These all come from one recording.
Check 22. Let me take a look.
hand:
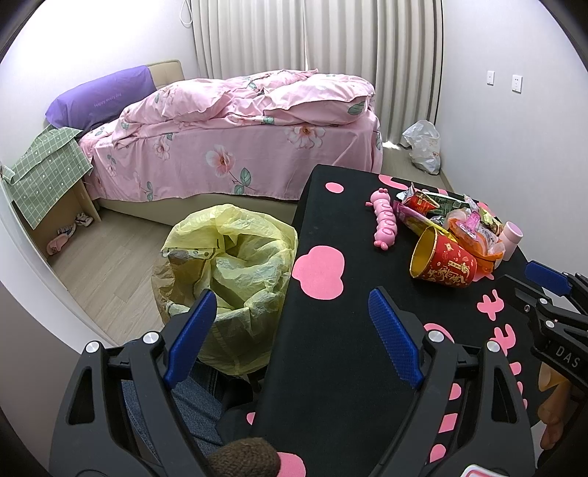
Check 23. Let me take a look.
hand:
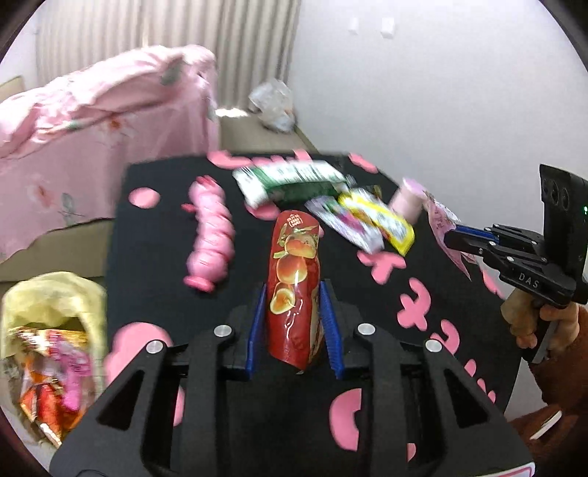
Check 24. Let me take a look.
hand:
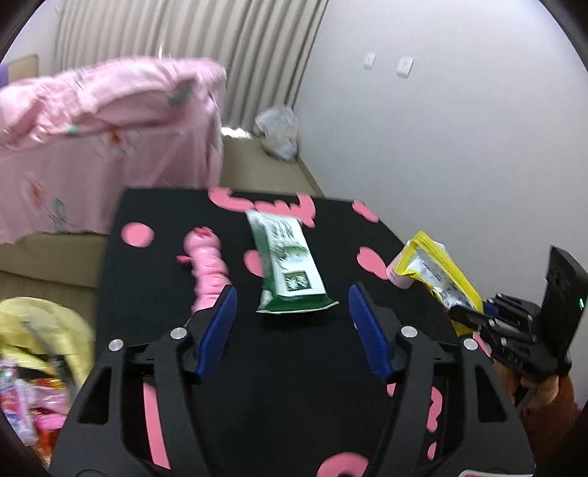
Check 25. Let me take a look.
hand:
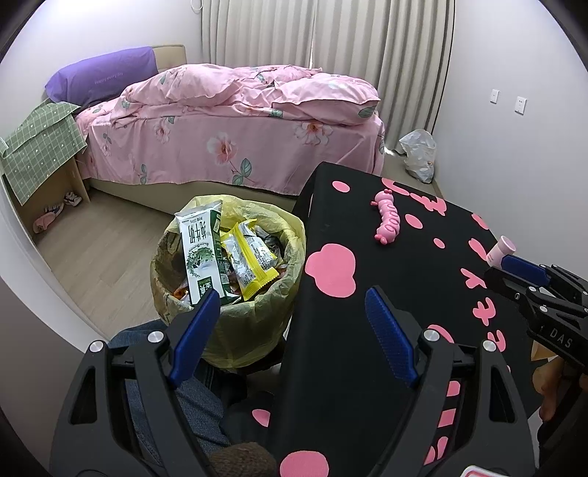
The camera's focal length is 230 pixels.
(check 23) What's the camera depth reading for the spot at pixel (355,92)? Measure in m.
approximately 0.98 meters
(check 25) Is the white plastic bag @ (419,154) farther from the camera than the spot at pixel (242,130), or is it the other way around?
the white plastic bag @ (419,154)
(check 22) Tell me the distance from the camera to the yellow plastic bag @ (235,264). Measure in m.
approximately 0.36 meters
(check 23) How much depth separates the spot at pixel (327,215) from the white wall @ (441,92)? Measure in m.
approximately 0.22 meters
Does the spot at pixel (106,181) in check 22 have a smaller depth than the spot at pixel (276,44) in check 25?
yes
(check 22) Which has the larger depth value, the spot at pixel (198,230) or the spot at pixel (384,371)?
the spot at pixel (198,230)
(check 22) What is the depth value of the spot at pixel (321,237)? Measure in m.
approximately 0.33 meters
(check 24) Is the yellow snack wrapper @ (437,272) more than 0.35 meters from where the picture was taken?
no
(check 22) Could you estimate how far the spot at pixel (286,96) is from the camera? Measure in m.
approximately 0.57 meters
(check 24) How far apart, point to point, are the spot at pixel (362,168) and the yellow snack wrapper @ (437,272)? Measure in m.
approximately 0.96 meters
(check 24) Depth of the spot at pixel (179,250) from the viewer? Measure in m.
approximately 0.25 meters
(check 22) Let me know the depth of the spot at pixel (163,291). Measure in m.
approximately 0.28 meters
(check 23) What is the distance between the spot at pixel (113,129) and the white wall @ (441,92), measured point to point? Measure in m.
approximately 0.94 meters
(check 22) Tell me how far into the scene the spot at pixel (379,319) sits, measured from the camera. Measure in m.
approximately 0.10 meters
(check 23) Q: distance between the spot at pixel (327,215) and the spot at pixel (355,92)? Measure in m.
approximately 1.02 meters
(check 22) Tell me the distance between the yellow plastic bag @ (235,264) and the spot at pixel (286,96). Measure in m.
approximately 0.50 meters
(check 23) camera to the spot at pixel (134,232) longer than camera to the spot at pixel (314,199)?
no
